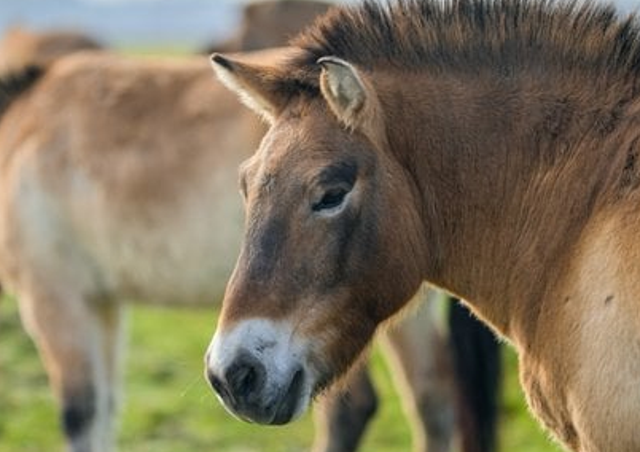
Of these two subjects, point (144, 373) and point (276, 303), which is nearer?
point (276, 303)

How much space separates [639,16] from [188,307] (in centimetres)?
441

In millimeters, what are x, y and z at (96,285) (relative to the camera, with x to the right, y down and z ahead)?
(-1499, 400, 8258)

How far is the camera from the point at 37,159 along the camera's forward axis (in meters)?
8.30

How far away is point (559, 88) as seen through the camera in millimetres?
4453

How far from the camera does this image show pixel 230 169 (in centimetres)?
771

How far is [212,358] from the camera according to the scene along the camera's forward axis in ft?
13.2

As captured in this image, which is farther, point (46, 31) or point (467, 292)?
point (46, 31)

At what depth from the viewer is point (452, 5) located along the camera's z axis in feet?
15.1

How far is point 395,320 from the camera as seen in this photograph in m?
4.57

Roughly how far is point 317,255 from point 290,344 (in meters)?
0.32

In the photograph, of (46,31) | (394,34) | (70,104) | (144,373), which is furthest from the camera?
(144,373)

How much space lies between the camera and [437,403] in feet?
25.1

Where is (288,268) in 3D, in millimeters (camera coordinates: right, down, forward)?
(-105, 142, 4164)

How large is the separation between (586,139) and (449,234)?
59 cm

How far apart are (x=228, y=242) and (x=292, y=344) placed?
3659 millimetres

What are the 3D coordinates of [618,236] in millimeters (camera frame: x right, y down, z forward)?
(967, 34, 4035)

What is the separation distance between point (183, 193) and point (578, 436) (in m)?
4.23

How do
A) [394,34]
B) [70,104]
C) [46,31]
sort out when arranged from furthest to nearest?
[46,31] > [70,104] > [394,34]

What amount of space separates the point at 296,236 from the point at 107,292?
4329mm

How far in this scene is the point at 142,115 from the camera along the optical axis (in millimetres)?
8093

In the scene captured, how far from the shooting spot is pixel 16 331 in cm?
1482

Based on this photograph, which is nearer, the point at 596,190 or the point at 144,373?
the point at 596,190
